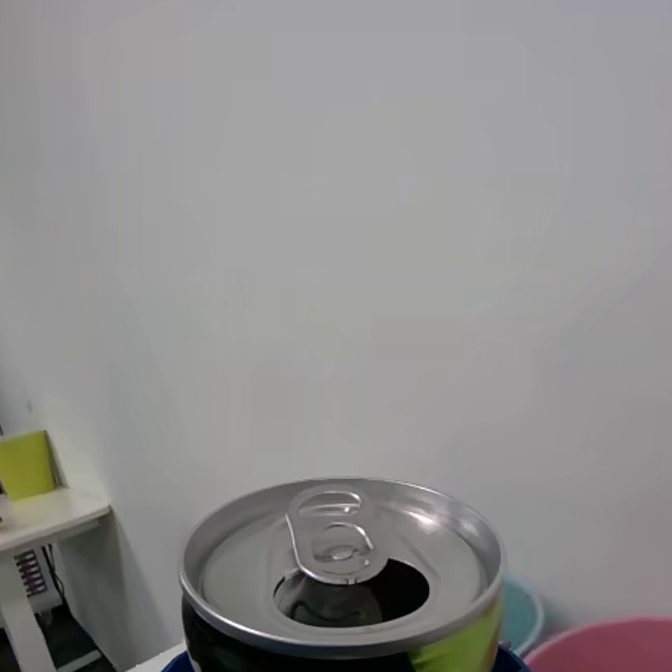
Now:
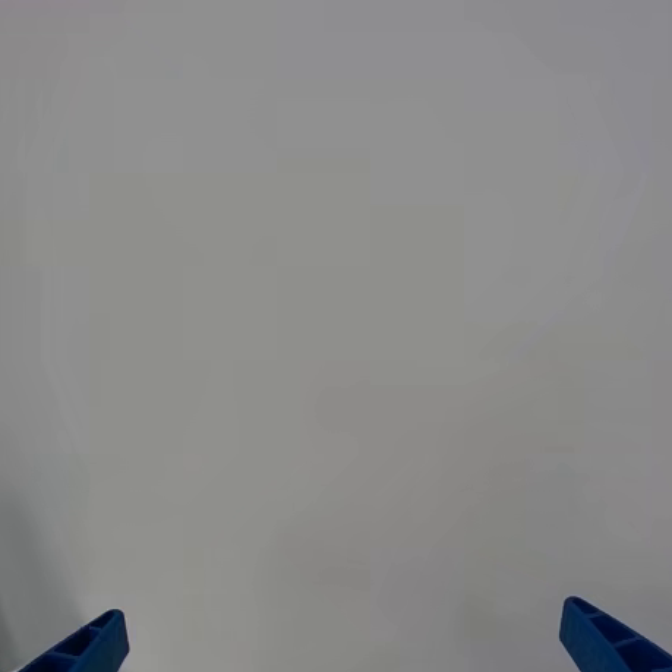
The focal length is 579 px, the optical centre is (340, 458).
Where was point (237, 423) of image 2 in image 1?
[346, 422]
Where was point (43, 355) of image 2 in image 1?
[218, 410]
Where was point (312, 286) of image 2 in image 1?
[376, 344]
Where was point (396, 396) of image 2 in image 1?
[419, 388]
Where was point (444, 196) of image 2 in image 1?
[425, 300]
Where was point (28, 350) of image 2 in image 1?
[207, 409]
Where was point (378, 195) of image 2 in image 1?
[399, 302]
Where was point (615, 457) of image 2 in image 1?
[502, 394]
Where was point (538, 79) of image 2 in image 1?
[449, 257]
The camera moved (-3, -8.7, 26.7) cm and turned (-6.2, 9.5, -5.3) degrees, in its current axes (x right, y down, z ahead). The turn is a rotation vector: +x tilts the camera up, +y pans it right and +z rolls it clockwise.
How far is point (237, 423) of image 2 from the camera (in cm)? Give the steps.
In image 1: (346, 422)
Lens distortion: small
With the camera's turn undone = (346, 422) rotated by (6.2, -9.5, 5.3) degrees = (255, 354)
Disparity in y = 354 - 423 = -69 px
Pixels from centre = 354 - 458 = -104 px
Depth = (focal length * move down - pixels from centre * move ahead) / disparity = (579 * (-8.7) - (-104) * 26.7) / (-69) = (-5037.3 - (-2776.8)) / (-69) = -2260.5 / (-69) = 32.8 cm
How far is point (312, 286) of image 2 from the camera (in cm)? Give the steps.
In image 1: (376, 344)
Lens distortion: small
With the camera's turn undone = (376, 344) rotated by (6.2, -9.5, 5.3) degrees = (293, 276)
Disparity in x = 293 - 312 = -19 px
Pixels from centre = 293 - 340 = -47 px
Depth = (focal length * move right - pixels from centre * move ahead) / disparity = (579 * (-3) - (-47) * 26.7) / (-19) = (-1737 - (-1254.9)) / (-19) = -482.1 / (-19) = 25.4 cm
